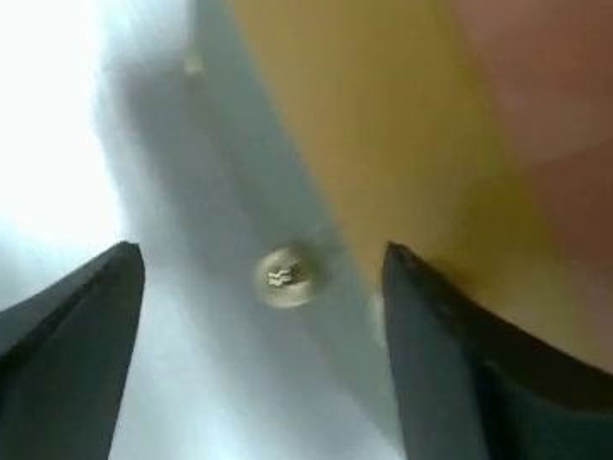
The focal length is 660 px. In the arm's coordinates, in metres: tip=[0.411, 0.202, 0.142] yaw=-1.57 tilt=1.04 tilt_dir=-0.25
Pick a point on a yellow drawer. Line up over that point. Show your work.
Yellow drawer: at (323, 76)
Going straight down, the gripper lands at: (149, 257)
Gap right in the picture ≈ 0.012 m
Gap up in the picture ≈ 0.042 m
Picture right, in the arm's axes = (cos(yaw), sin(yaw)) = (cos(-1.57), sin(-1.57)) = (0.001, -1.000)
Picture up, in the arm's axes = (-sin(yaw), cos(yaw)) = (1.000, 0.001)
Move = gap right × picture right + gap up × picture up = 0.012 × (0.001, -1.000) + 0.042 × (1.000, 0.001) = (0.042, -0.012) m
Goal = tip + move = (0.411, 0.202) + (0.042, -0.012) = (0.453, 0.190) m
Distance to move = √(0.042² + (-0.012)²) = 0.044 m
Already lined up (within 0.02 m)? 0.044 ≥ 0.02, so no
